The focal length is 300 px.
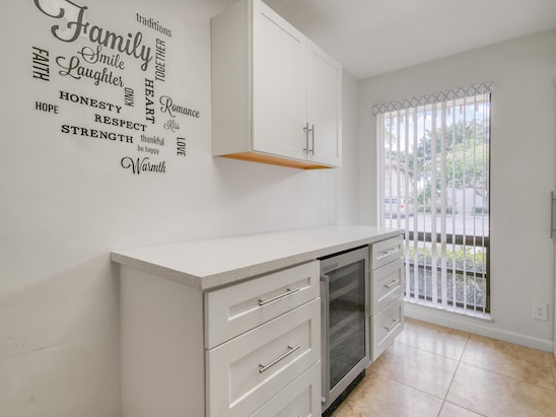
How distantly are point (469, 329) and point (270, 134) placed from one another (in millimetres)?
2371

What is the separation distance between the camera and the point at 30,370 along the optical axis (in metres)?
1.11

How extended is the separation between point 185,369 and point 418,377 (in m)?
1.61

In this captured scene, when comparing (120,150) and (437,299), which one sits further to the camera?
(437,299)

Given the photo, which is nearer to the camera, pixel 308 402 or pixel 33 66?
pixel 33 66

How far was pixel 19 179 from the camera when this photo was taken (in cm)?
108

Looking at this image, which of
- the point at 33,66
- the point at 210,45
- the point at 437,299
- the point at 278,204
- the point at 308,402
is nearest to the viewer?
the point at 33,66

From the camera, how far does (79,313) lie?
1.23 m

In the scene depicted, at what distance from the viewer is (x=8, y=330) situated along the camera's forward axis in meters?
1.07

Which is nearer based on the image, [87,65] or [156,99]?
[87,65]

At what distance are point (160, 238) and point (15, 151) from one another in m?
0.63

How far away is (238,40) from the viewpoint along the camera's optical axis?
1.55 metres

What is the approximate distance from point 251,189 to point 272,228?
1.13ft

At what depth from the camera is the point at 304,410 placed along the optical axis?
1302mm

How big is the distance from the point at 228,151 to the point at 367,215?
1.91 meters

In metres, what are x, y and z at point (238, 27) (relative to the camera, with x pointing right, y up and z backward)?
(-0.20, 0.92, -1.54)

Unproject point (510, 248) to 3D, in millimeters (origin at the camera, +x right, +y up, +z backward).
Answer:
(1858, -315, -2325)

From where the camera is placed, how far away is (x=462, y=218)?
2509 mm

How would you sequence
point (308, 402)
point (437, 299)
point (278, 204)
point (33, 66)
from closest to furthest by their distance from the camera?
point (33, 66), point (308, 402), point (278, 204), point (437, 299)

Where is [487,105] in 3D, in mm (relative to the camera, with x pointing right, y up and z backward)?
(1718, 847, -2401)

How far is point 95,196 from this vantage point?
1.26 m

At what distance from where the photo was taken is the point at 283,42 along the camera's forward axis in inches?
66.3

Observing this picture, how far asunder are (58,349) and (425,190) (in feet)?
9.05
